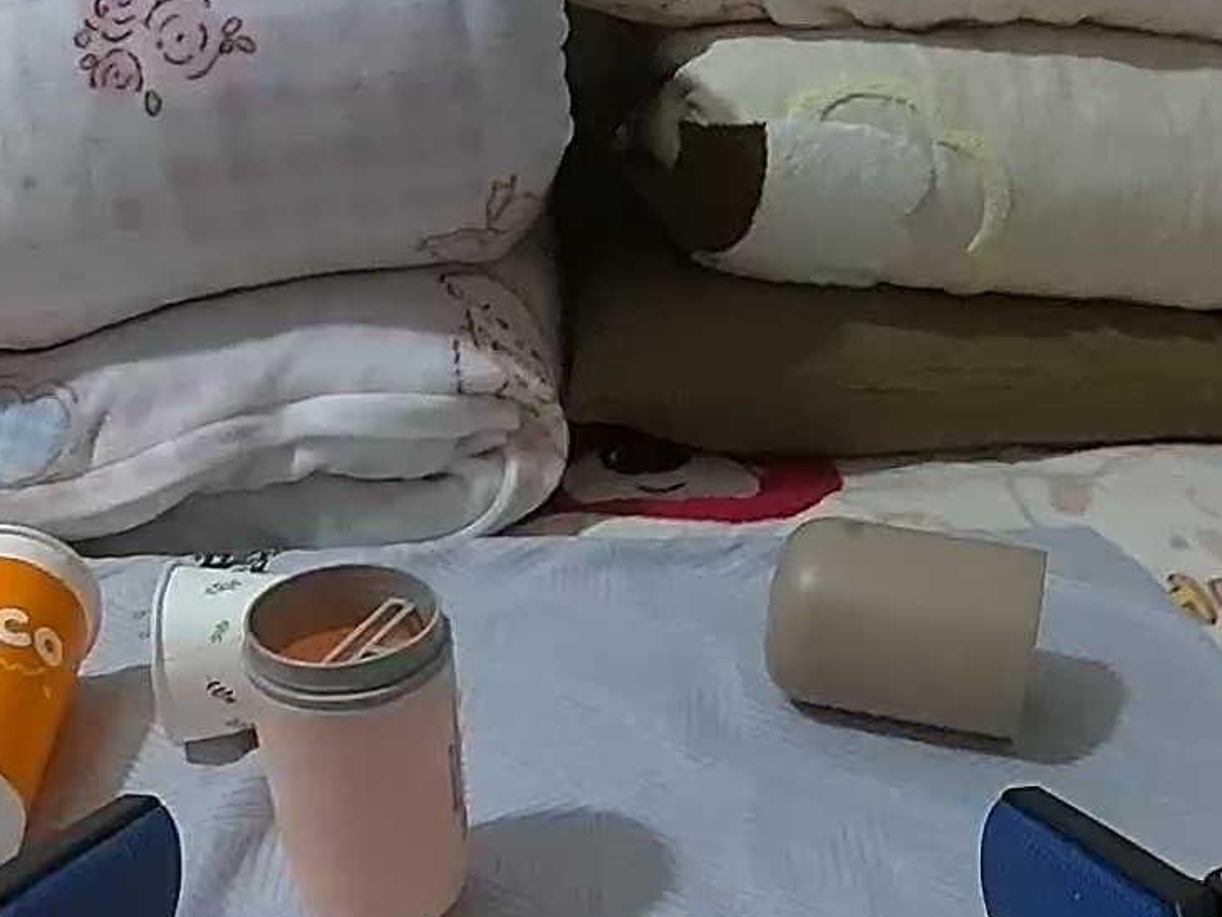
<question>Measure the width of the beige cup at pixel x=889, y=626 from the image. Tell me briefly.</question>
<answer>The breadth of the beige cup at pixel x=889, y=626 is about 3.0 in.</answer>
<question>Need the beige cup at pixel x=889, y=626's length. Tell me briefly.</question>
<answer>Physically, the beige cup at pixel x=889, y=626 is about 4.2 in in length.</answer>
